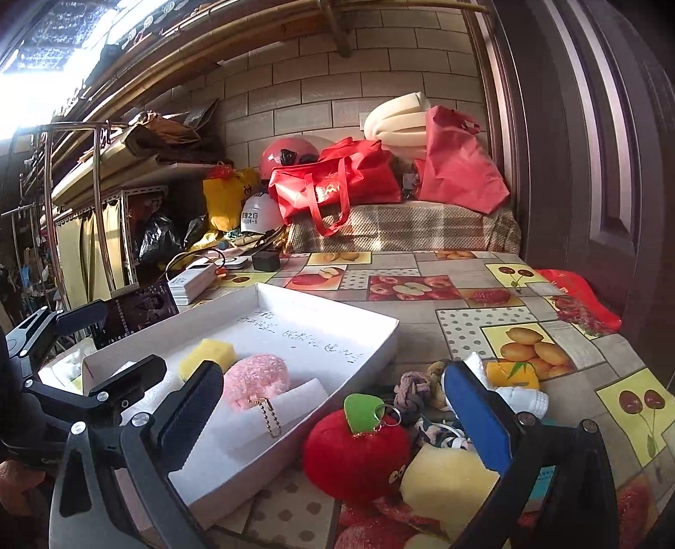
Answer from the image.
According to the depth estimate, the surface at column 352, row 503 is 4.9in from the camera.
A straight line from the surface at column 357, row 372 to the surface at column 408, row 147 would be 32.0in long.
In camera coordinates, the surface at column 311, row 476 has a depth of 5.0in.
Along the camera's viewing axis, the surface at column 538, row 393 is 4.9in out.
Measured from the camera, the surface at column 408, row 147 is 31.5in away.
